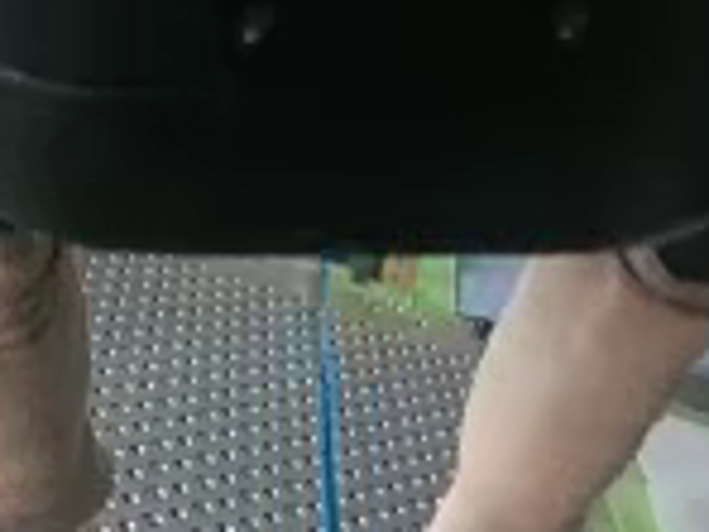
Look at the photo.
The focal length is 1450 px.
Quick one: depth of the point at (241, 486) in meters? around 0.604 m
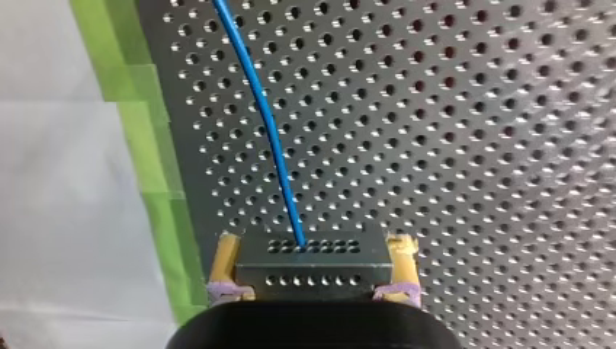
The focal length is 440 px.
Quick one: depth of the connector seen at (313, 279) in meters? around 0.114 m
